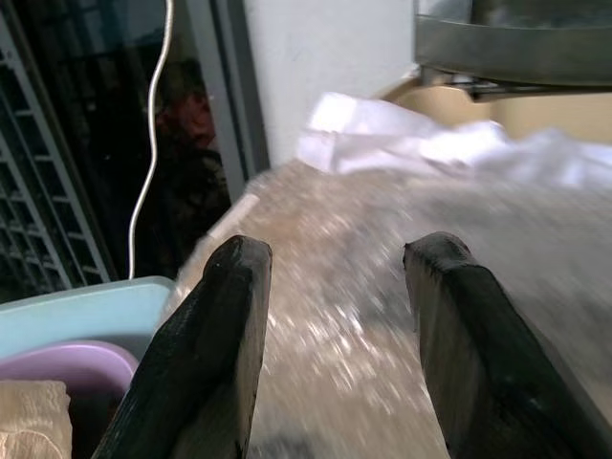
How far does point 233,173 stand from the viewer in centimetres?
77.8

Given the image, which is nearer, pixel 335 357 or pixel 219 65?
pixel 335 357

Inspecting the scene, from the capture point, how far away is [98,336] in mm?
527

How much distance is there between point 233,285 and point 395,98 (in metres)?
0.377

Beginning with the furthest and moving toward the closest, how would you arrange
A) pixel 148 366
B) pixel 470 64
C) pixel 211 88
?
pixel 211 88
pixel 470 64
pixel 148 366

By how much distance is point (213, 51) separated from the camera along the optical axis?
683 millimetres

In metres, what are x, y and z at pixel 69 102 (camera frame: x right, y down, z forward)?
(-0.655, -0.342, 1.068)

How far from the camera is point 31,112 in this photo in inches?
40.34

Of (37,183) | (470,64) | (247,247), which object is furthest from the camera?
(37,183)

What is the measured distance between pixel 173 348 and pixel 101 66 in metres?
1.185

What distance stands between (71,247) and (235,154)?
806 mm

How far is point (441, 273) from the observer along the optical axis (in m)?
0.076

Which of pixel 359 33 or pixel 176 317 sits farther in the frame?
pixel 359 33

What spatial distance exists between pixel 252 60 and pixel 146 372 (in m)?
0.707

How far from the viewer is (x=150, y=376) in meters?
0.060

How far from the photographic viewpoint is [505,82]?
369mm

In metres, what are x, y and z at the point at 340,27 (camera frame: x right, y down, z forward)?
(0.052, -0.300, 0.581)

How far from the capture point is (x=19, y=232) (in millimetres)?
1304

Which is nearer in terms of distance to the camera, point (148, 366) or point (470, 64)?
point (148, 366)

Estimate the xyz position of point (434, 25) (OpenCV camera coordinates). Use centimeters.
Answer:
(12.7, -19.9, 38.1)

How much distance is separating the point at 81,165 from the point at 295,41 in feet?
2.666

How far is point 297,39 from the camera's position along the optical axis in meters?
0.628

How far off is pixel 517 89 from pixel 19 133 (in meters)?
1.236
